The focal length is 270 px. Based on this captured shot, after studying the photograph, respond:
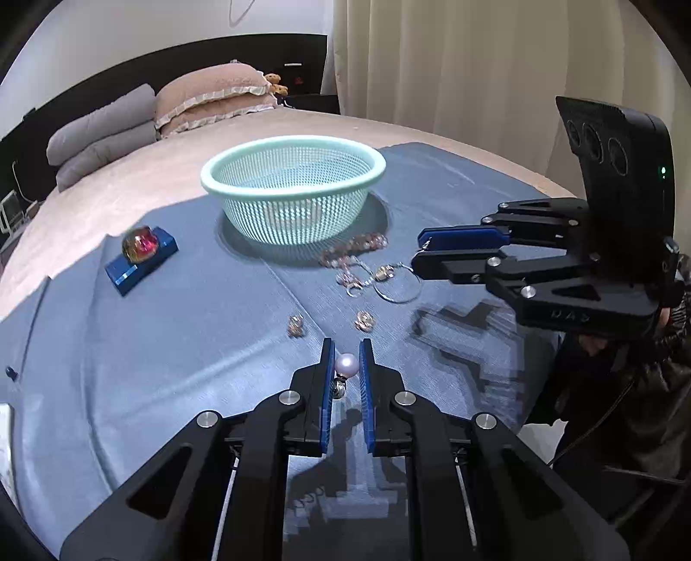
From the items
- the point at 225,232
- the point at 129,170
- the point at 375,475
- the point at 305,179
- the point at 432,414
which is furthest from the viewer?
the point at 129,170

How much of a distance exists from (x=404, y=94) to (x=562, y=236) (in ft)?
4.831

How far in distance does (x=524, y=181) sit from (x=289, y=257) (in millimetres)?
565

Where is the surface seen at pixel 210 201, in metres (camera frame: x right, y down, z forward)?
(-0.194, -0.118, 0.340)

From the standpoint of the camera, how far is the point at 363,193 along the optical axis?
25.8 centimetres

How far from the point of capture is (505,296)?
110mm

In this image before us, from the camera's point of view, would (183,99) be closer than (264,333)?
No

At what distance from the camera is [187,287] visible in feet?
0.747

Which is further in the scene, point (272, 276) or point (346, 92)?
point (346, 92)

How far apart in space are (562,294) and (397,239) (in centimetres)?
20.6

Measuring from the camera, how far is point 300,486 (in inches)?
4.61

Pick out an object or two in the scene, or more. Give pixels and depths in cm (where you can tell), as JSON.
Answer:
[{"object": "curtain", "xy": [475, 65]}, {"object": "mint green mesh basket", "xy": [294, 190]}, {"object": "red-purple gem", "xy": [141, 255], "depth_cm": 22.2}, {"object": "pearl earring", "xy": [347, 364], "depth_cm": 11.0}, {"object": "thin hoop", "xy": [400, 285]}, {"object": "blue cloth", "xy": [173, 345], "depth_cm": 18.0}]

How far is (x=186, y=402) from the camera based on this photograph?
0.484ft

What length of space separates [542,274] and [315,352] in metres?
0.153

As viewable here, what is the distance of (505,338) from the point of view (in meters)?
0.192

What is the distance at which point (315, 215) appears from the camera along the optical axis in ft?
0.778

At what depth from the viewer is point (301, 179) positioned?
36.3 centimetres

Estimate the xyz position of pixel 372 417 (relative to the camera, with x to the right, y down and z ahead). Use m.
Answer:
(0.009, 0.041, 0.073)
